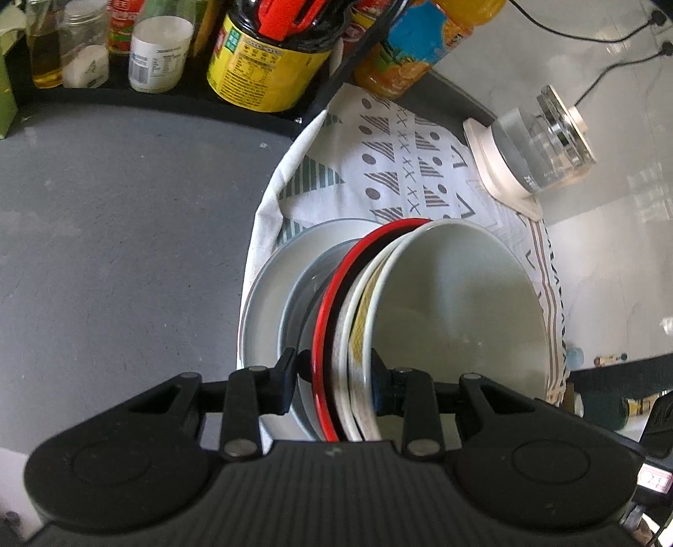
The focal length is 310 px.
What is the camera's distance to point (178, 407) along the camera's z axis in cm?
7.2

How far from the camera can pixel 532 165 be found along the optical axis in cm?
40.0

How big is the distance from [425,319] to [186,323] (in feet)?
0.564

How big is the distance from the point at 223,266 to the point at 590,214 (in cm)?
127.5

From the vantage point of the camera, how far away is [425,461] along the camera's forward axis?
0.057m

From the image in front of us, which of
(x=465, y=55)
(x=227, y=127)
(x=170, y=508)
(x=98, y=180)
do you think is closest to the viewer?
(x=170, y=508)

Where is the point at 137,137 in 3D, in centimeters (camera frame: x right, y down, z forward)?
(-17.1, -12.6, 21.7)

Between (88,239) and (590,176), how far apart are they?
3.665 feet

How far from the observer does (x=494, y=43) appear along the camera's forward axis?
0.338m

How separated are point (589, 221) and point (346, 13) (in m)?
1.199

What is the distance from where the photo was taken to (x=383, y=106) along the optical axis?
37.4 cm

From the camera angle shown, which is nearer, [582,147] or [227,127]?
[227,127]

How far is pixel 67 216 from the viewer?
0.177 meters

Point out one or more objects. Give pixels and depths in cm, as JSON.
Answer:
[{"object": "pale grey plate", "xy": [269, 294], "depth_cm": 19.7}, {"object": "white bowl", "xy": [458, 311], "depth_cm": 20.9}]

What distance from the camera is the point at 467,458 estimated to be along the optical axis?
0.053m

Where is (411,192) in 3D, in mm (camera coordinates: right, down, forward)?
(95, -105, 359)

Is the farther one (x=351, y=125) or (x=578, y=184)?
(x=578, y=184)

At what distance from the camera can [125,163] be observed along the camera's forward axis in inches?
8.22
